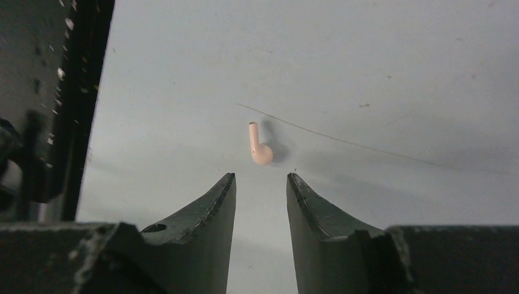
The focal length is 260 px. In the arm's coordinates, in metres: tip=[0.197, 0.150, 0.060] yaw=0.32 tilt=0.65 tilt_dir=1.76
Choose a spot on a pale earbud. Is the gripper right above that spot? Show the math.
Pale earbud: pixel (262, 151)
Going straight down, the gripper lands at: (255, 156)
Gap right in the picture: about 0.005 m
Gap up in the picture: about 0.003 m
Picture right, in the arm's axes = (cos(yaw), sin(yaw)) = (cos(0.32), sin(0.32)) = (0.949, 0.315)
Picture up, in the arm's axes = (-sin(yaw), cos(yaw)) = (-0.315, 0.949)
Move = gap right * picture right + gap up * picture up = 0.005 * (0.949, 0.315) + 0.003 * (-0.315, 0.949) = (0.004, 0.004) m
Target = tip + move = (0.197, 0.150) + (0.004, 0.004) = (0.201, 0.154) m
Distance to move = sqrt(0.004^2 + 0.004^2) = 0.006 m
Lined up (within 0.02 m)? 0.006 < 0.02, so yes
